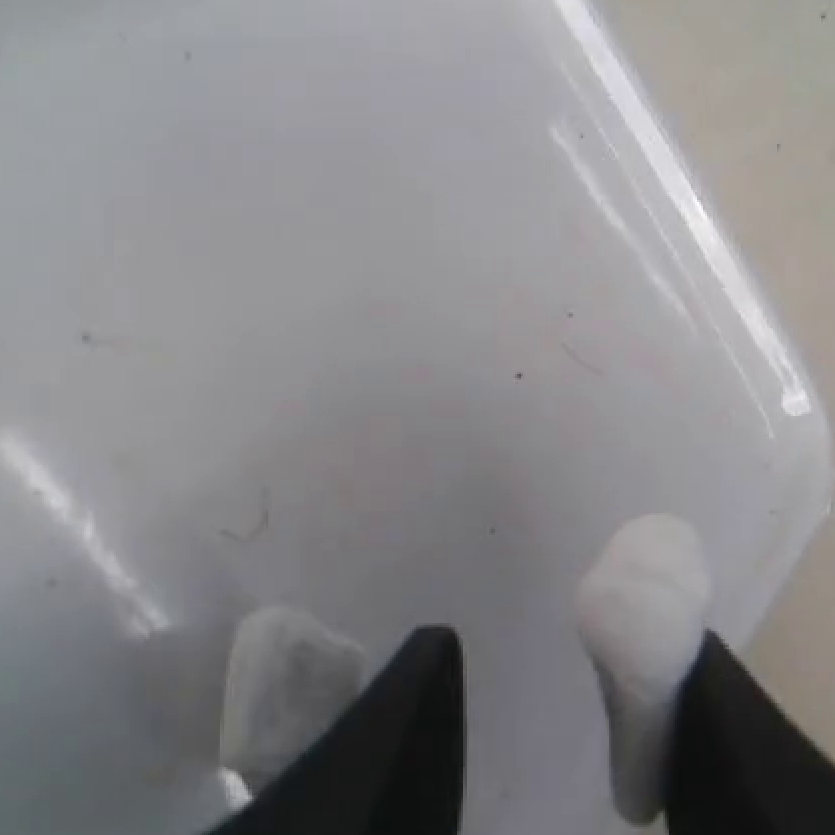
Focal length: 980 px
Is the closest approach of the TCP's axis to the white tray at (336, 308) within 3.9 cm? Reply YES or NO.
NO
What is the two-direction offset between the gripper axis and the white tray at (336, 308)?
4.3 cm left, 3.0 cm up
